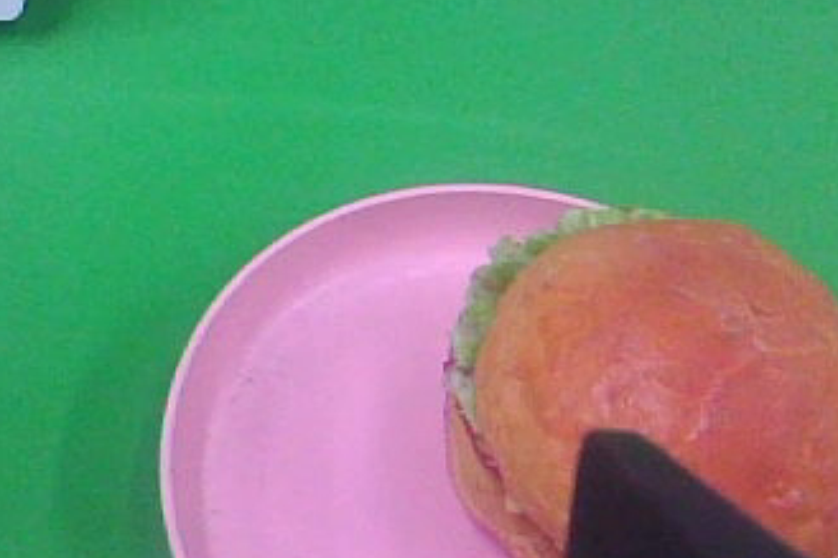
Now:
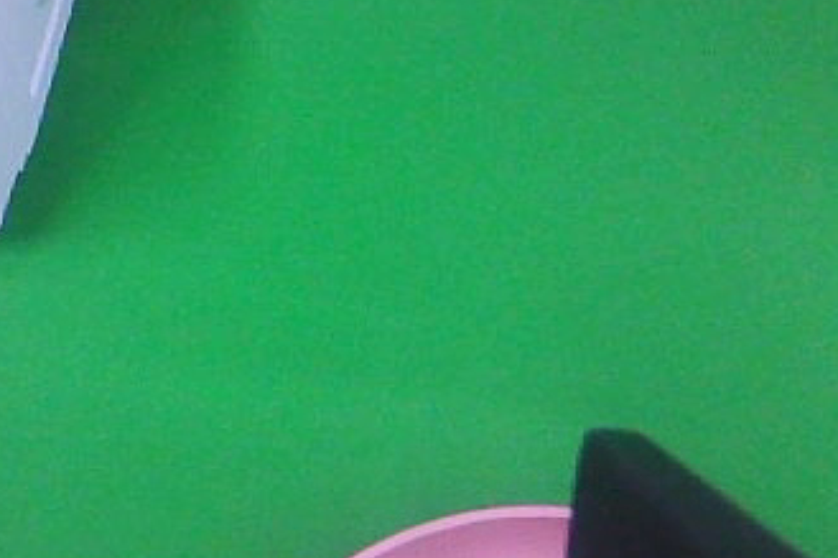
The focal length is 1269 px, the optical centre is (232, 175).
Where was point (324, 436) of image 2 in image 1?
[295, 168]
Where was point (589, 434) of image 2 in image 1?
[518, 163]
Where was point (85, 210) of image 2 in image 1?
[90, 12]
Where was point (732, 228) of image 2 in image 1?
[644, 20]
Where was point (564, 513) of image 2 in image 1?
[491, 194]
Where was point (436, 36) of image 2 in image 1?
out of view
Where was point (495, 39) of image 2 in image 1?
out of view
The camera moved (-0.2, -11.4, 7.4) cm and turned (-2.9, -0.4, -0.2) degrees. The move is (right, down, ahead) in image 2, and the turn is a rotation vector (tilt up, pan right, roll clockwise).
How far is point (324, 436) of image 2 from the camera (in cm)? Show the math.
Same point in image 1: (295, 168)
Lens distortion: small
With the camera's turn undone = (295, 168) rotated by (2.9, 0.4, 0.2) degrees = (304, 104)
Parallax in y = 104 − 436 = -332 px
Pixels from centre = 104 − 175 = -71 px
Depth = (focal length × move down − pixels from centre × move ahead) / parallax = (1269 × (-11.4) − (-71) × 7.4) / (-332) = (-14466.6 − (-525.4)) / (-332) = -13941.2 / (-332) = 42.0 cm
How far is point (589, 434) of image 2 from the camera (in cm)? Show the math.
Same point in image 1: (518, 163)
Lens distortion: small
With the camera's turn undone = (518, 163) rotated by (2.9, 0.4, 0.2) degrees = (528, 100)
Parallax in y = 100 − 434 = -334 px
Pixels from centre = 100 − 175 = -75 px
Depth = (focal length × move down − pixels from centre × move ahead) / parallax = (1269 × (-11.4) − (-75) × 7.4) / (-334) = (-14466.6 − (-555)) / (-334) = -13911.6 / (-334) = 41.7 cm
